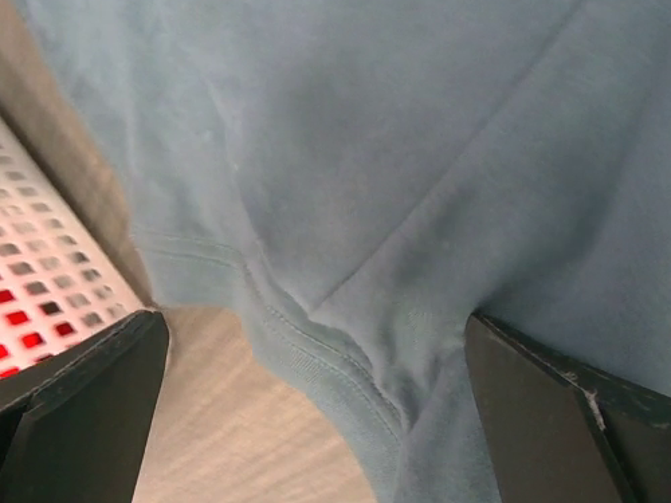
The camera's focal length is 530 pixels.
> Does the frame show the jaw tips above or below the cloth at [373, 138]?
Below
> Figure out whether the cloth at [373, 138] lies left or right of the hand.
Right
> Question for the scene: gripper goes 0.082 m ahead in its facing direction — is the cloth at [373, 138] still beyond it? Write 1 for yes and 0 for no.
0
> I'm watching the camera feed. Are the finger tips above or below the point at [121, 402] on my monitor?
Above
